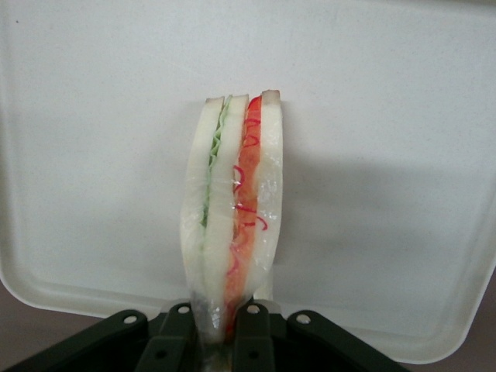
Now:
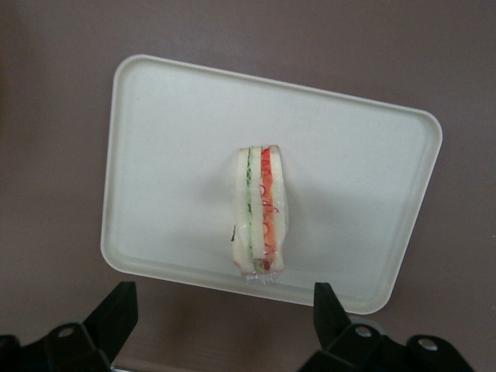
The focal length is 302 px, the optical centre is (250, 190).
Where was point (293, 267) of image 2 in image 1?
[303, 292]
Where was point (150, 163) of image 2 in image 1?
[58, 134]
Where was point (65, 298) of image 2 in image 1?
out of view
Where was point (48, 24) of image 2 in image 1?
out of view
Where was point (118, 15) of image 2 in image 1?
out of view
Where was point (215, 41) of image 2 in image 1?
out of view
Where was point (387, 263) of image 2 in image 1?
[461, 281]
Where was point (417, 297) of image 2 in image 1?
out of view
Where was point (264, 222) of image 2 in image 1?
[236, 232]
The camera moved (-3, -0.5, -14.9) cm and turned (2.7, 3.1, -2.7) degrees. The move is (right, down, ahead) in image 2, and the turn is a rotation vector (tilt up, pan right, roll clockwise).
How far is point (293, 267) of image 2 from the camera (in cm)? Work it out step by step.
Match in image 1: (303, 292)
Lens distortion: small
Corrected for the turn = (303, 292) rotated by (-2.7, -3.1, 2.7) degrees = (282, 309)
Shift in y = 309 − 267 = 42 px
Pixels from centre = 309 − 190 = 119 px
Depth = (focal length × move down − pixels from centre × move ahead) ÷ shift = (302 × (-0.5) − 119 × (-14.9)) ÷ 42 = (-151 − (-1773.1)) ÷ 42 = 1622.1 ÷ 42 = 38.6 cm
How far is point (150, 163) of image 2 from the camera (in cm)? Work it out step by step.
Match in image 1: (58, 134)
Lens distortion: small
Corrected for the turn = (58, 134) rotated by (-2.7, -3.1, 2.7) degrees = (39, 137)
Shift in x = 39 − 150 = -111 px
Pixels from centre = 39 − 250 = -211 px
Depth = (focal length × move right − pixels from centre × move ahead) ÷ shift = (302 × (-3) − (-211) × (-14.9)) ÷ (-111) = (-906 − 3143.9) ÷ (-111) = -4049.9 ÷ (-111) = 36.5 cm
